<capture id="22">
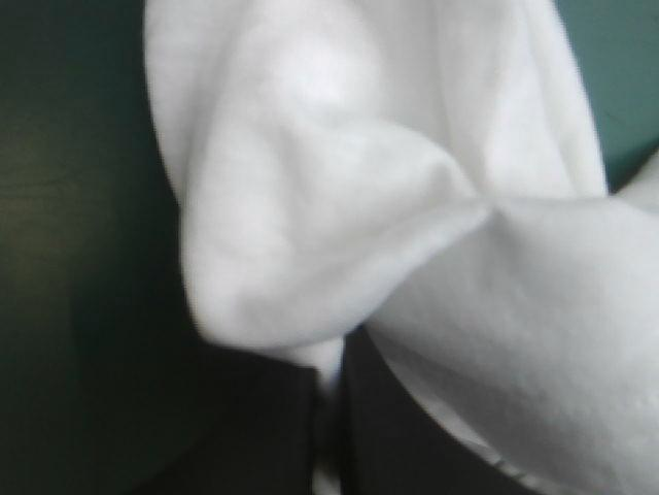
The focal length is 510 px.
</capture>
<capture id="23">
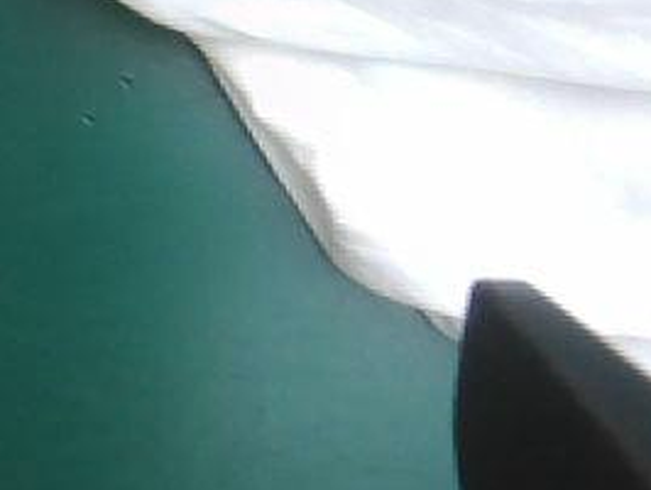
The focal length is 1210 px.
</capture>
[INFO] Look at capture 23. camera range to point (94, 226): 30.5 cm
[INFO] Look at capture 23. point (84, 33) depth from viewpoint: 29.8 cm
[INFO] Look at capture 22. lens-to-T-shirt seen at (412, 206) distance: 10.7 cm
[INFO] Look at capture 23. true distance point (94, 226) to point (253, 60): 5.9 cm
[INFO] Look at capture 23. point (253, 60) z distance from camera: 29.9 cm
